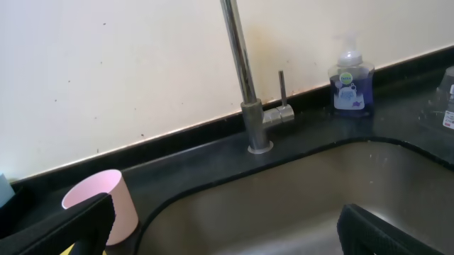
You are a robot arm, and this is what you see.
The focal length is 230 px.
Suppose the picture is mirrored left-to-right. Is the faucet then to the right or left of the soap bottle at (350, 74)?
right

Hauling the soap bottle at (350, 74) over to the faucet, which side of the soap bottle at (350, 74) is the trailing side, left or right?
right

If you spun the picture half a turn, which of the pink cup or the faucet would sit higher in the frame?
the pink cup

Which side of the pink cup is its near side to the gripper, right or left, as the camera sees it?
right

